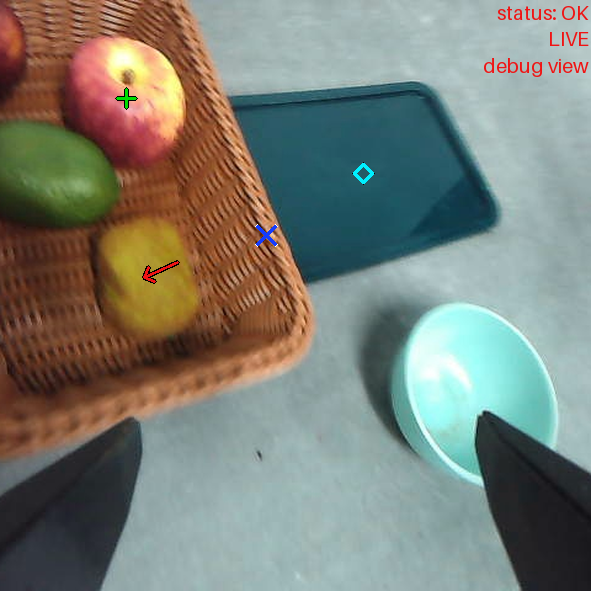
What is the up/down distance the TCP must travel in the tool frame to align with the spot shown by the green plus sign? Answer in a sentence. In the wrist view, the vertical jog that puts the tool tip in line with the spot shown by the green plus sign is 2.6 in up.
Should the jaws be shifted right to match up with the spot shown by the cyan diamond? Yes.
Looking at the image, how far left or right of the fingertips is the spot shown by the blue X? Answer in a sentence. Laterally, the spot shown by the blue X lies away from the gripper tips by 1.1 in to the left.
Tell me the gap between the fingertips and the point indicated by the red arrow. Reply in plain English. Distance from the fingertips to the point indicated by the red arrow: 8.3 in.
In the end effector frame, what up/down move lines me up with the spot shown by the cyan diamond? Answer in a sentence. In the gripper's frame, the spot shown by the cyan diamond sits relative to its pointing line, up or down, at 0.1 in up.
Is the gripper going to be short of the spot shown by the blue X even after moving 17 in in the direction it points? No.
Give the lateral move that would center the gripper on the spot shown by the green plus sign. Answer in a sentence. To be in line with the spot shown by the green plus sign, the fingertips should slide 4.2 in to the left.
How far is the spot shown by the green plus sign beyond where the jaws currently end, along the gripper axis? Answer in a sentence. In the pointing direction, the distance still to close between the jaws and the spot shown by the green plus sign is 9.4 in.
